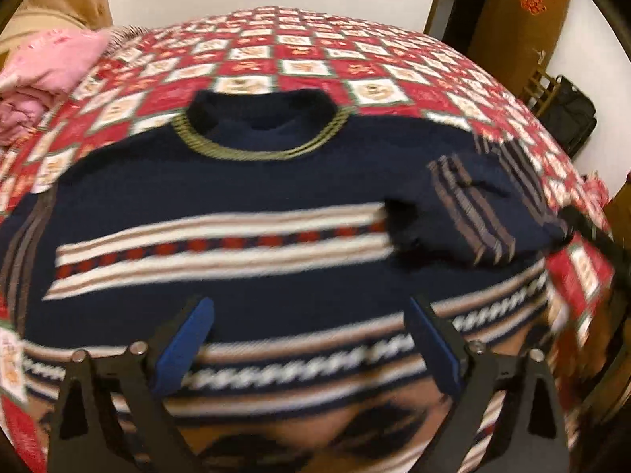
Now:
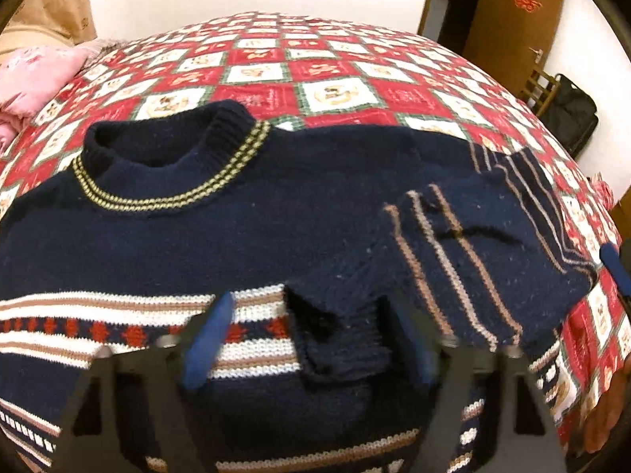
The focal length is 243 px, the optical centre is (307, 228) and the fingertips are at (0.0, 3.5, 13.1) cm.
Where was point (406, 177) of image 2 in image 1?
[436, 150]
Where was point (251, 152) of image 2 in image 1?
[338, 126]
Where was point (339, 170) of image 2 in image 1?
[394, 143]
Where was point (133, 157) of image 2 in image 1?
[238, 120]
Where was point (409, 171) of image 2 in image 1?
[437, 147]
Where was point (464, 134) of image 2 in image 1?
[470, 127]
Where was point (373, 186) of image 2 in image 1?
[416, 154]
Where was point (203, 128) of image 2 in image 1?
[298, 107]
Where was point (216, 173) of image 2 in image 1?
[313, 138]
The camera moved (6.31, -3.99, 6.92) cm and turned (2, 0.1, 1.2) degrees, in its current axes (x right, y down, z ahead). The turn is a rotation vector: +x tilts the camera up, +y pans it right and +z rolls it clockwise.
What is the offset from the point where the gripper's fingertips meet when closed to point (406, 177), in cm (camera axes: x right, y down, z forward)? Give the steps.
In image 1: (436, 150)
Lens distortion: too large to triangulate
Depth by eye ≈ 14.7 cm
Right of the camera ≈ 6.5 cm
Down from the camera ≈ -3.3 cm
From the fingertips = (right, down, depth) − fingertips = (6.5, -3.3, 14.7) − (0.0, 3.5, 13.1) = (6.5, -6.8, 1.6) cm
Between the fingers? no
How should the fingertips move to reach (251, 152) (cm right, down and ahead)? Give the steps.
In image 1: (338, 126)
Lens distortion: small
With the camera's turn undone = (338, 126) rotated by (-2, -0.1, -1.2) degrees = (335, 135)
Shift in x = 335 − 251 = 84 px
Pixels from centre = 335 − 307 = 28 px
Depth = (focal length × move right − pixels from centre × move ahead) / shift = (243 × 6.31 − 28 × 6.92) / 84 = (1533.33 − 193.76) / 84 = 1339.57 / 84 = 15.9 cm
Right of the camera ≈ -3.9 cm
Down from the camera ≈ -5.3 cm
From the fingertips = (right, down, depth) − fingertips = (-3.9, -5.3, 15.9) − (0.0, 3.5, 13.1) = (-3.9, -8.8, 2.8) cm
Between the fingers? no
